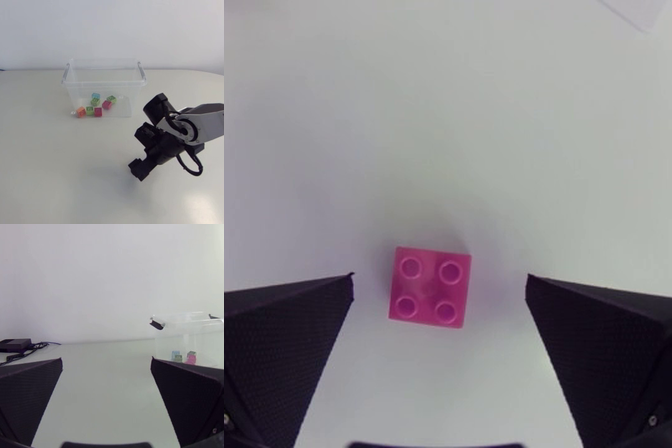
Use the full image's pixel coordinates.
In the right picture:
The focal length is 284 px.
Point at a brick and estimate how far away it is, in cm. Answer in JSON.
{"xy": [430, 286], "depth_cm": 11.3}
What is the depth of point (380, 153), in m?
0.143
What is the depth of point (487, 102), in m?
0.143
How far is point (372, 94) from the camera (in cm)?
14.9
